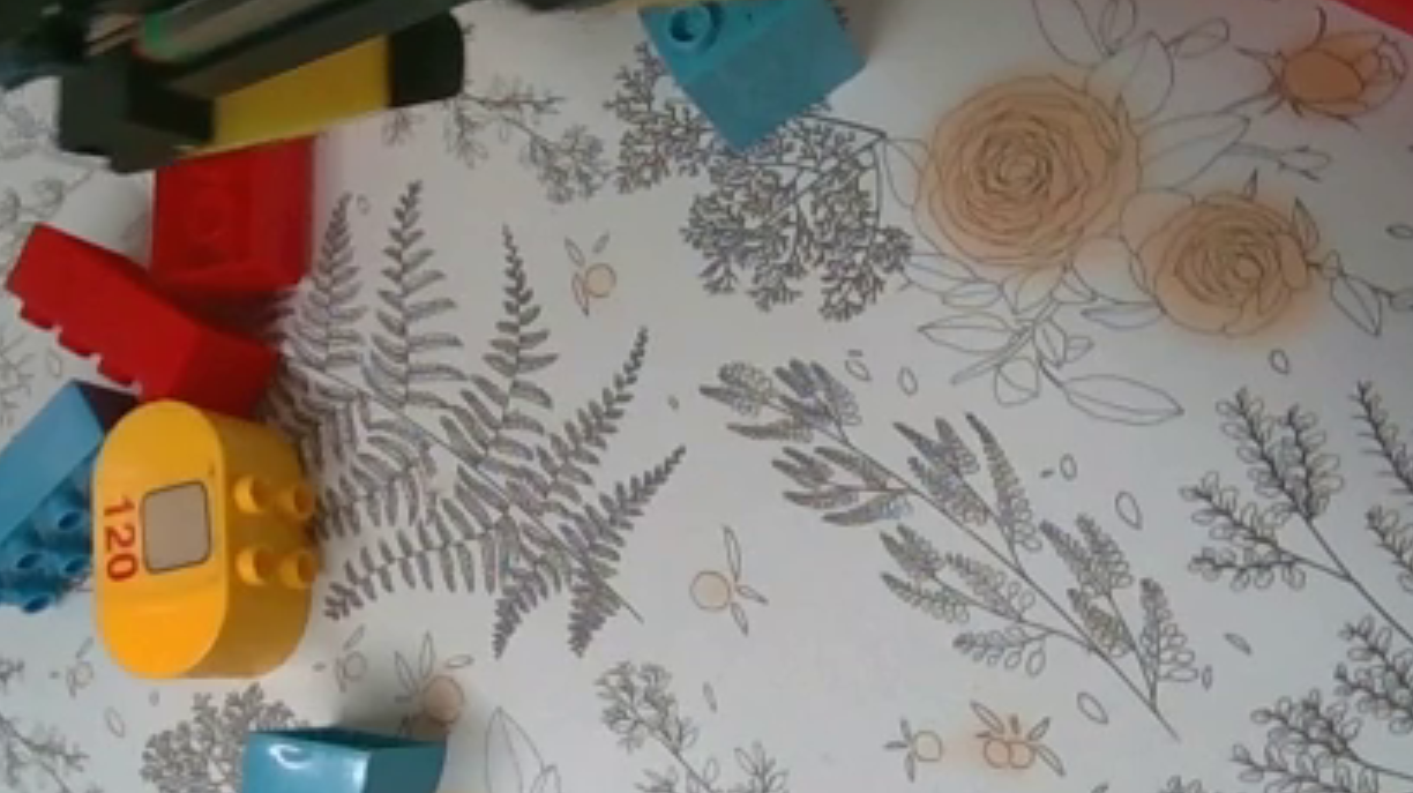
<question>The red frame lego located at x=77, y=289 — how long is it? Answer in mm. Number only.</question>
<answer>71</answer>
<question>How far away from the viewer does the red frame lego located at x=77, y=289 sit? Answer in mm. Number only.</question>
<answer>328</answer>
